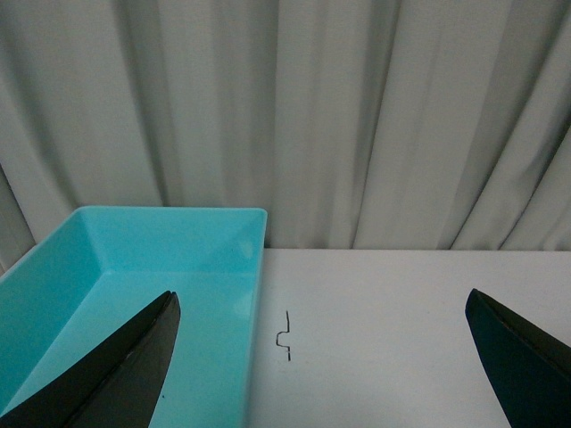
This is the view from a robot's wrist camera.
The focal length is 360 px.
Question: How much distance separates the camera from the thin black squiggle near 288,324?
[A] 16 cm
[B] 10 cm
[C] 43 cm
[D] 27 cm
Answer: C

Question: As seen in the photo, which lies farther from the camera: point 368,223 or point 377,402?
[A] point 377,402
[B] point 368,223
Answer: B

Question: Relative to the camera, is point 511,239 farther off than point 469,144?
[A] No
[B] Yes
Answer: B

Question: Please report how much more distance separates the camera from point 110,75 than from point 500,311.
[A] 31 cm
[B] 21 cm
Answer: A

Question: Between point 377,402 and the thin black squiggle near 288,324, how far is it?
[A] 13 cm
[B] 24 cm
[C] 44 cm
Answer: A

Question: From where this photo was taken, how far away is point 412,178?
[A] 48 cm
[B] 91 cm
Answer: A

